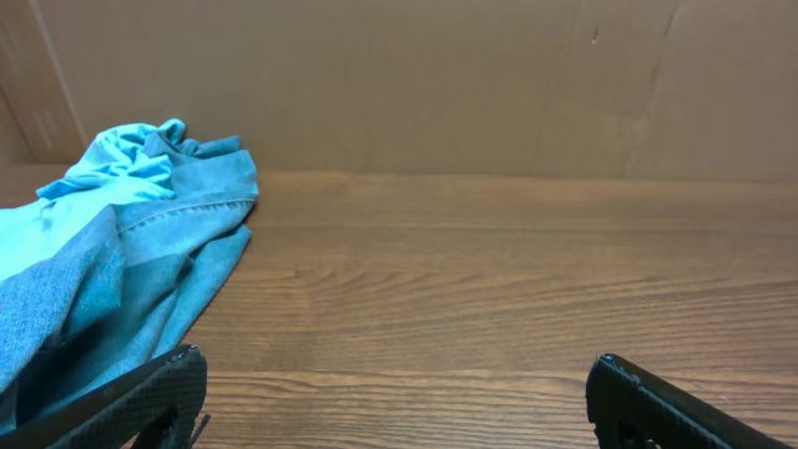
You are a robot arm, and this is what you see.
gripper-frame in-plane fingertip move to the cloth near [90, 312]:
184 millimeters to the left, 79 millimeters down
